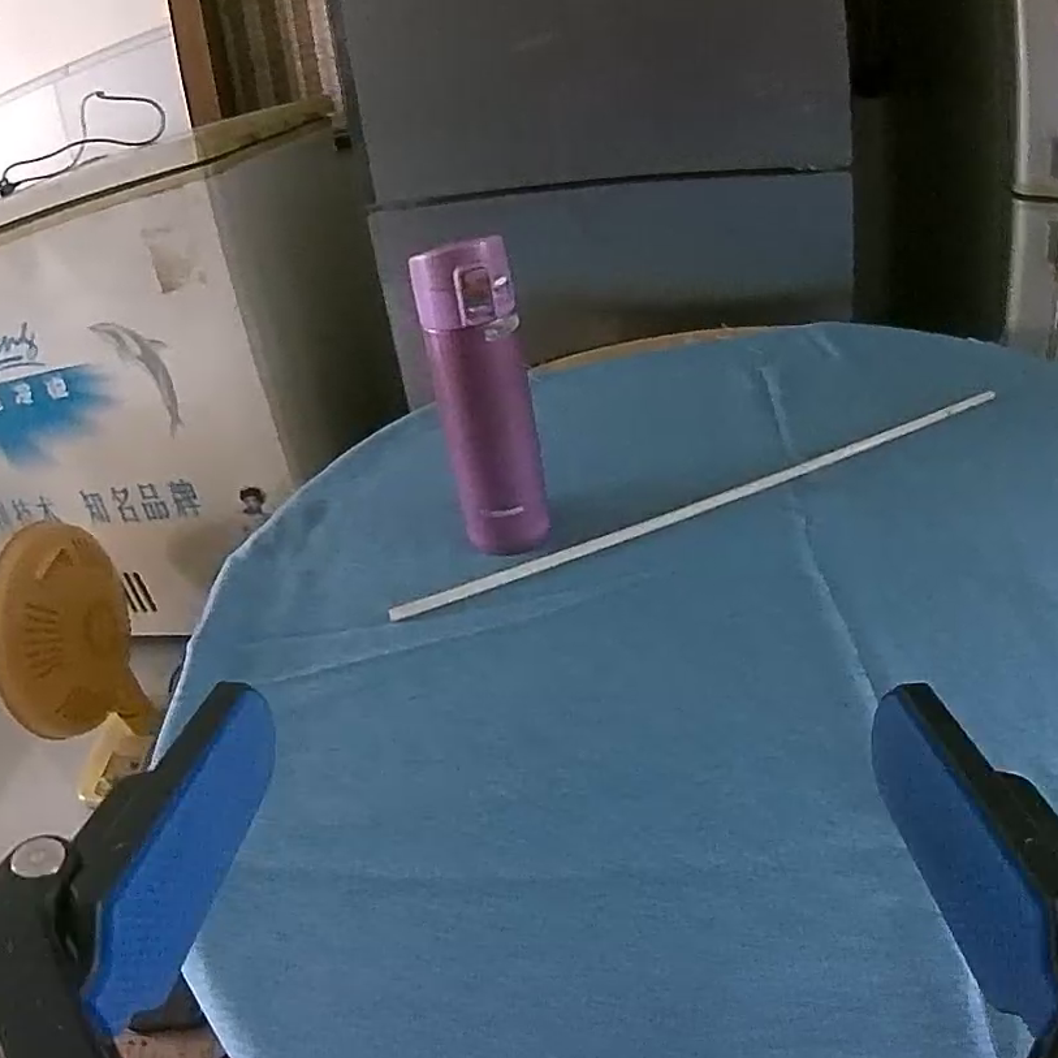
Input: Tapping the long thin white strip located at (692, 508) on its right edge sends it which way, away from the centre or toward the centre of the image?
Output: toward the centre
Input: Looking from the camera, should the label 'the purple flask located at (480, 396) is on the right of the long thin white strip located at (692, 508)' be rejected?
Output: yes
